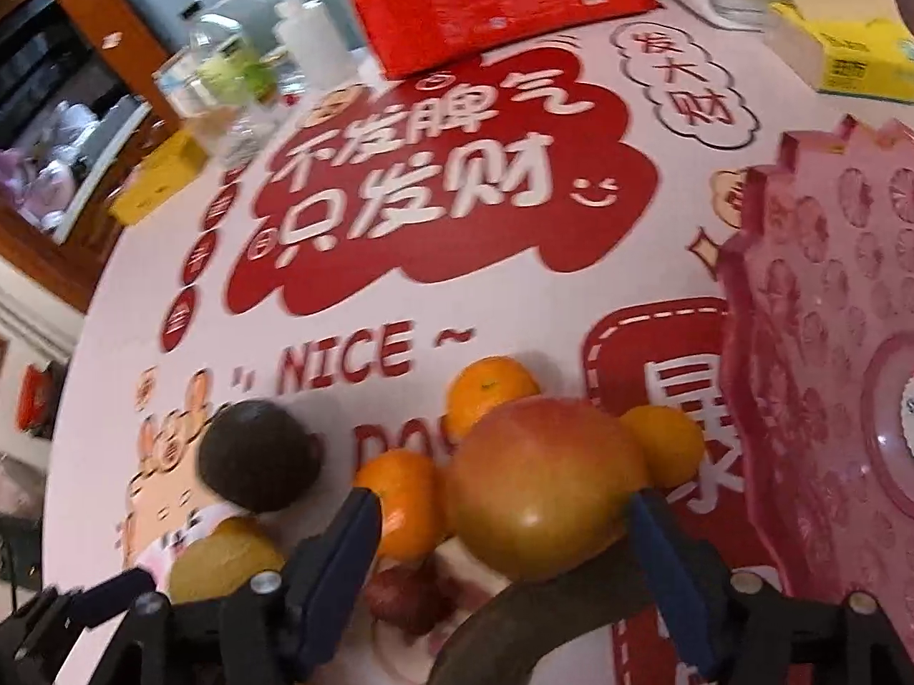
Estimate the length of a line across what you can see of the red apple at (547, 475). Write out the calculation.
Actual size ≈ 5.9 cm
Opposite edges: (496, 571), (587, 403)
Size in the image = √((587 - 496)² + (571 - 403)²) = 191 px
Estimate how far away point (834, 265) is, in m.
0.15
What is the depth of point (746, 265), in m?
0.12
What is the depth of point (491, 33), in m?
0.31
